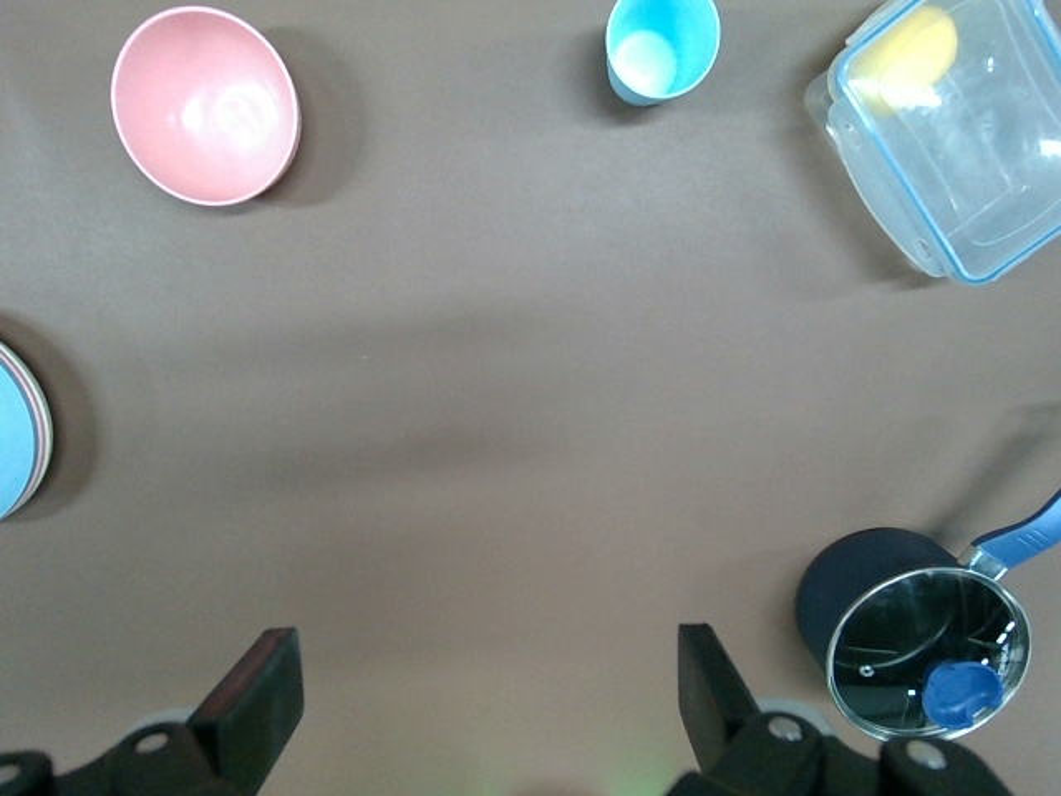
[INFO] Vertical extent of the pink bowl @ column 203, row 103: 1.8 inches
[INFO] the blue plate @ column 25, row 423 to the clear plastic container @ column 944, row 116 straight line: 30.9 inches
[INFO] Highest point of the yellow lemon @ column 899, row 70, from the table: 2.3 inches
